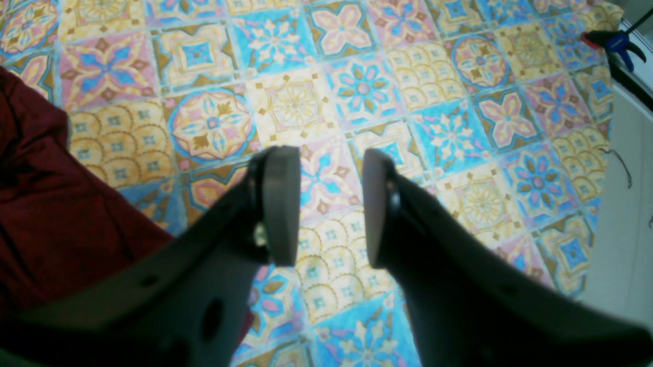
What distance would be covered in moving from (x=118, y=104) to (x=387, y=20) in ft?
1.085

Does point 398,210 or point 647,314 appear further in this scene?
point 647,314

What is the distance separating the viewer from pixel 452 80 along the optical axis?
14.14 inches

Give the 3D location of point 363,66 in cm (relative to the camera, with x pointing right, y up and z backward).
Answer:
(4.5, 14.4, -34.0)

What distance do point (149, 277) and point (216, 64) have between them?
1.000 ft

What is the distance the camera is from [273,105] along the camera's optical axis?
30.7cm

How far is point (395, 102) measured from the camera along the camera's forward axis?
335 millimetres

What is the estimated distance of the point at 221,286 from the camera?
0.073 meters

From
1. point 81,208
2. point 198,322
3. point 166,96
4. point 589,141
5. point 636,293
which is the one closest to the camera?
point 198,322

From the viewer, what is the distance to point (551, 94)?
0.386 metres

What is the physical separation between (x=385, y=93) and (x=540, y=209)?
23.1 cm

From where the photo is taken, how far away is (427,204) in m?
0.082

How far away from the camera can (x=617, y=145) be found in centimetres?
38.6

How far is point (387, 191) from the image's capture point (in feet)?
0.284

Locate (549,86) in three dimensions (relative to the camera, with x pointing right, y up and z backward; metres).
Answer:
(0.314, 0.138, -0.390)

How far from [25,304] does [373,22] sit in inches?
17.85

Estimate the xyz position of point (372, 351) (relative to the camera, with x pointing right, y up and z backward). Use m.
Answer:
(0.043, -0.155, -0.258)

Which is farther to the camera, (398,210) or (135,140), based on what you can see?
(135,140)

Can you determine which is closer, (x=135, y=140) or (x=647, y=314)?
(x=135, y=140)

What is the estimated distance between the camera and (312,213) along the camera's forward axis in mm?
283

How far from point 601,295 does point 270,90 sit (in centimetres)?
44.4

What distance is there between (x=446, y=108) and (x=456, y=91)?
31mm

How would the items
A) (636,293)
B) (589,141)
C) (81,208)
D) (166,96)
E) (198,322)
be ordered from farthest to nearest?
(589,141)
(636,293)
(166,96)
(81,208)
(198,322)
